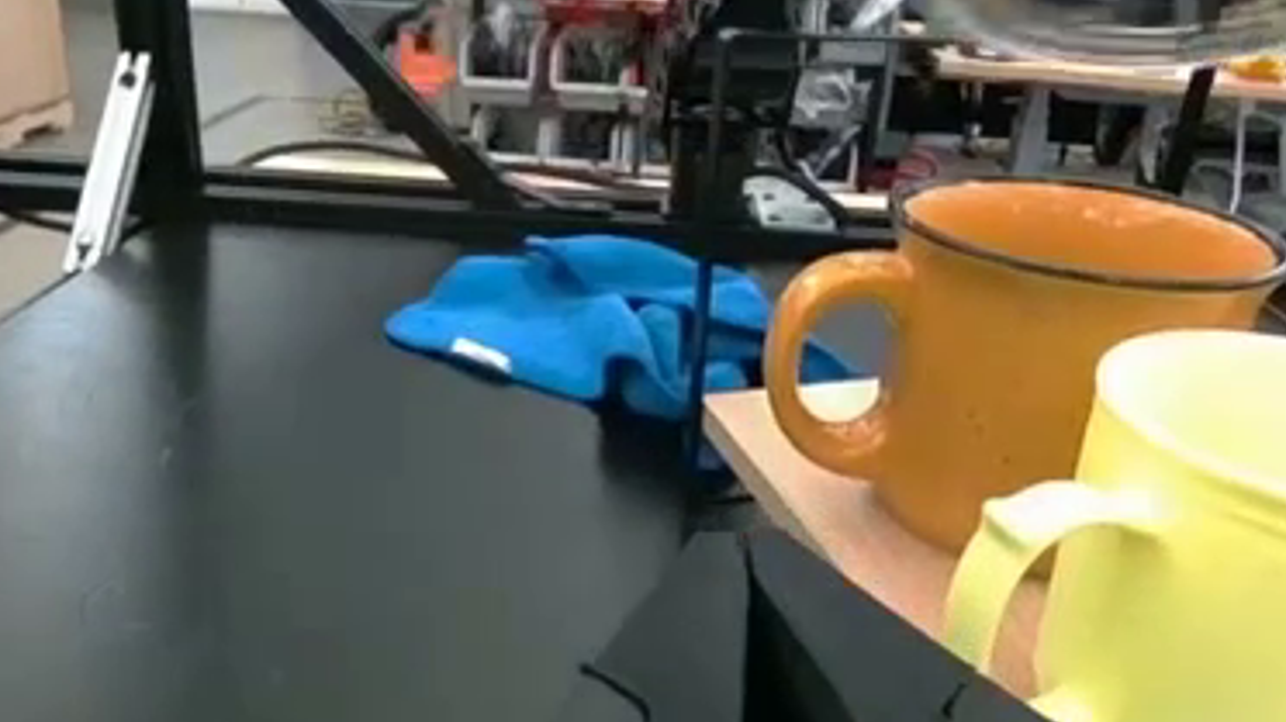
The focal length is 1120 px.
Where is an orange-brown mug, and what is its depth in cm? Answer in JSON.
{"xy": [1042, 271], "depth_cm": 28.1}
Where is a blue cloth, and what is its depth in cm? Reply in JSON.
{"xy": [565, 316], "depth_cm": 57.6}
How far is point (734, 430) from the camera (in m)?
0.407
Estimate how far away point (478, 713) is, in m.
0.322
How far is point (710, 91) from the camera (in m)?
0.629
